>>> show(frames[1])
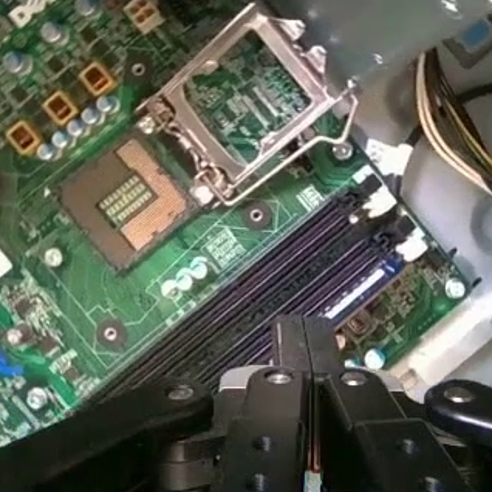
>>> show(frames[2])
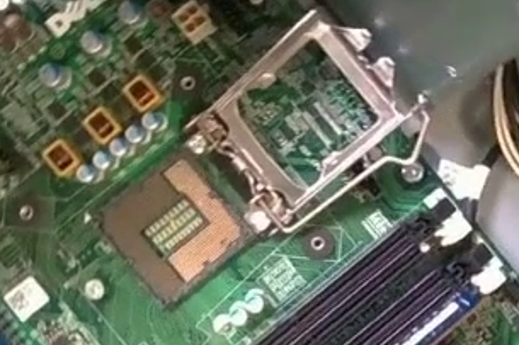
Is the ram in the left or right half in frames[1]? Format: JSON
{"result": "right"}
